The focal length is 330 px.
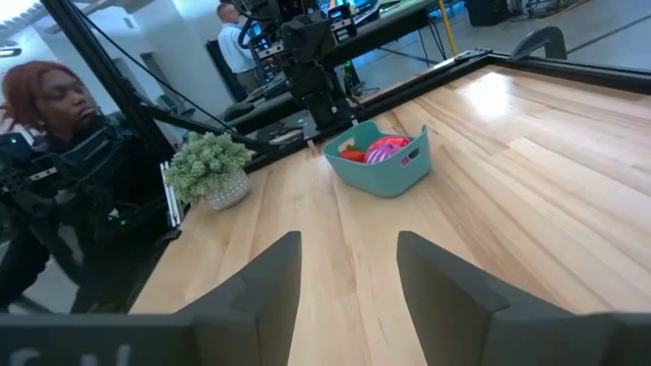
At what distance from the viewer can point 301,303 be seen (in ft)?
1.100

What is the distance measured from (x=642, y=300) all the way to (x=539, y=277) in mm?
56

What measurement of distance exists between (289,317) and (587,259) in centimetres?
26.7

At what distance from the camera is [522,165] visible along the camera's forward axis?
37.2 cm

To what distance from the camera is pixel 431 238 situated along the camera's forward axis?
335mm

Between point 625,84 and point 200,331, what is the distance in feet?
1.860

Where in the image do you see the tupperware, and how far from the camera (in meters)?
(385, 178), 0.404 meters

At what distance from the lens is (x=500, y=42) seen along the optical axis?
3.595m

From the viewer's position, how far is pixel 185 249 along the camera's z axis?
22.26 inches

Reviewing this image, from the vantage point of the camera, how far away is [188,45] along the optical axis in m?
5.061

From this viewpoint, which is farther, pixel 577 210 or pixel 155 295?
pixel 155 295

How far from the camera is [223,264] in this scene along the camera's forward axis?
1.535 feet

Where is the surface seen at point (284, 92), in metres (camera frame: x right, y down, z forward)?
(-0.131, -0.321, 1.132)

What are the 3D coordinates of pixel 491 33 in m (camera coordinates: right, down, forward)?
(2.109, -1.901, 4.073)

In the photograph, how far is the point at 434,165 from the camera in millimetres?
451

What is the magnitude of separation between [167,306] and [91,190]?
0.500m

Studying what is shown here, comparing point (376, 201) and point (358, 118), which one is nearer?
point (376, 201)
